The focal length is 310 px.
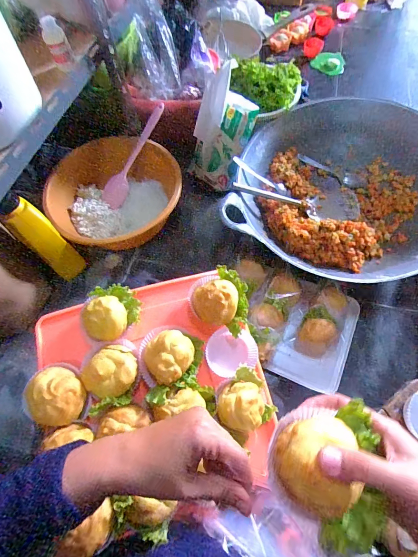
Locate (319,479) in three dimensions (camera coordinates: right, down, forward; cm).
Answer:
(7.4, 13.4, 20.7)

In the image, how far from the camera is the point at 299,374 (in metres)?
0.566

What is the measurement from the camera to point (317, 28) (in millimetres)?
989

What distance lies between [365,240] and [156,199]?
473 millimetres

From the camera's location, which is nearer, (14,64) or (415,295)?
(14,64)

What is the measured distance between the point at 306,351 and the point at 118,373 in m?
0.326

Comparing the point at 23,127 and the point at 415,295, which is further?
the point at 415,295

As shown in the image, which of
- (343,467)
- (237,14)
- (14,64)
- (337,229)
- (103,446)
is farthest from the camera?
(237,14)

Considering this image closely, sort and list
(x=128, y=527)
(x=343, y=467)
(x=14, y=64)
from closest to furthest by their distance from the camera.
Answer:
(x=343, y=467)
(x=128, y=527)
(x=14, y=64)

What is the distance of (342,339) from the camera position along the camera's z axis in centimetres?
57.9

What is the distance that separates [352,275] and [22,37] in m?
0.794

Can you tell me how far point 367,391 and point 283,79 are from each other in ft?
2.117

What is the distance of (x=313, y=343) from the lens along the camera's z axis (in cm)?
53.9

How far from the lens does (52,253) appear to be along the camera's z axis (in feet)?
1.991

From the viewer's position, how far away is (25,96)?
48.4 centimetres

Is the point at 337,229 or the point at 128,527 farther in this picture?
the point at 337,229

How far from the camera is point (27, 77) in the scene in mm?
485

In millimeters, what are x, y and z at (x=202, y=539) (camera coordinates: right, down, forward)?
(-7, 292, 350)

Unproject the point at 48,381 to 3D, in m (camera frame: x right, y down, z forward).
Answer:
(-0.194, 0.124, 0.376)

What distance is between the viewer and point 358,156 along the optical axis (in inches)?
27.96

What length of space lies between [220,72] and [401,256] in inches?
18.70

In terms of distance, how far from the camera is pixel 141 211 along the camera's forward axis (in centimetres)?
74.6

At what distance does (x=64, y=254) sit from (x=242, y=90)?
514 millimetres
